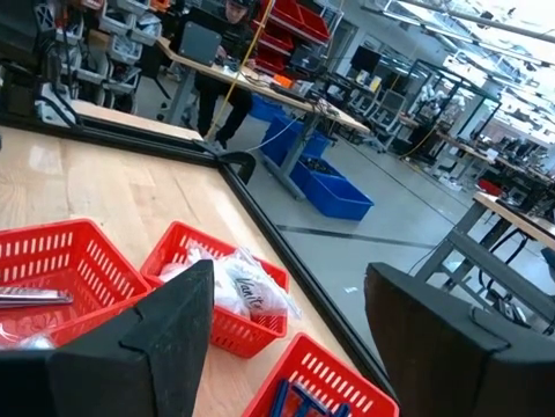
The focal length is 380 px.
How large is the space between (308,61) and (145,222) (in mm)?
4521

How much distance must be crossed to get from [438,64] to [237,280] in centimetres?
565.7

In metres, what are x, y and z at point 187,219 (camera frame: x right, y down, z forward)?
(-0.136, 0.016, 0.554)

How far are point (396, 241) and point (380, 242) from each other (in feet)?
0.810

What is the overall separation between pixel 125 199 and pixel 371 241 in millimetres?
2757

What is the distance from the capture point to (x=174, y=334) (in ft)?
0.222

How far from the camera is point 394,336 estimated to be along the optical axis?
88mm

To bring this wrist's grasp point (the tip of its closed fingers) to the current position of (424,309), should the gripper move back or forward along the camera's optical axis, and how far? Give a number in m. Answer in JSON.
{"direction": "back", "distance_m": 0.033}

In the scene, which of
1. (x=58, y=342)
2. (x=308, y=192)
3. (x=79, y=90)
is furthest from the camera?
(x=308, y=192)

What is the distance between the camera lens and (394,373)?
3.49 inches

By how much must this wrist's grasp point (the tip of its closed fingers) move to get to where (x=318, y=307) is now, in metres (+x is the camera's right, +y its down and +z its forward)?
(0.053, 0.118, 0.414)

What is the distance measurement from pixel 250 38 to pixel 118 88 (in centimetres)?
89.5

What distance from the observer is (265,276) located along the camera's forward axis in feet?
1.291

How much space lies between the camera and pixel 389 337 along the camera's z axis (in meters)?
0.090

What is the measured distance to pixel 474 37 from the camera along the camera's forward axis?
4901 millimetres

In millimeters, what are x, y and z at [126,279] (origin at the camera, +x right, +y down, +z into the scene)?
(-142, 67, 340)

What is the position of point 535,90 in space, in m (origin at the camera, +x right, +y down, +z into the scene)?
(3.130, -1.428, 4.744)

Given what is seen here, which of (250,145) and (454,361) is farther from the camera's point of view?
(250,145)

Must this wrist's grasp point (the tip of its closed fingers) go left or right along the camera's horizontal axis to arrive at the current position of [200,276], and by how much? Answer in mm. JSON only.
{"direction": "left", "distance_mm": 21}

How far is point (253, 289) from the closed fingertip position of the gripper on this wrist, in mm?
278

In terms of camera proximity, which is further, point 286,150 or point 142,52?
point 286,150

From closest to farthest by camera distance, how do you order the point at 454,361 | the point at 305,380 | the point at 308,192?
the point at 454,361 → the point at 305,380 → the point at 308,192

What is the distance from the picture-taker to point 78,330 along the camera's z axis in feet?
0.910

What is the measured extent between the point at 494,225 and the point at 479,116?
116.09 inches

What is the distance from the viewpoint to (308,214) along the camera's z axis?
9.694ft

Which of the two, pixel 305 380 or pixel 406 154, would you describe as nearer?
pixel 305 380

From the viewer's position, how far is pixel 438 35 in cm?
503.2
